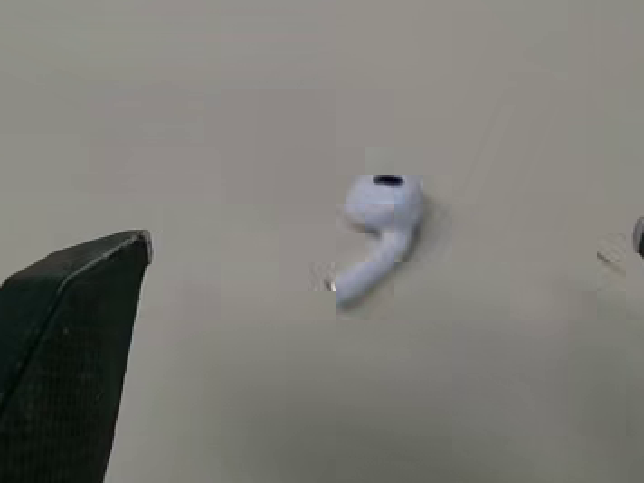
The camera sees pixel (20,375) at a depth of 6.5 centimetres.
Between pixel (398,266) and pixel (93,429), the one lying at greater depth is pixel (398,266).
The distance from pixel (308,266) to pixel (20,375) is 9.3 centimetres.
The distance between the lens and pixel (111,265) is 8.9 centimetres.
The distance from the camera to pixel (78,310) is 7.7 centimetres.
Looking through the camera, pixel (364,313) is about 14.9 centimetres away.
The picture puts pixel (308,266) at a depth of 15.4 centimetres.
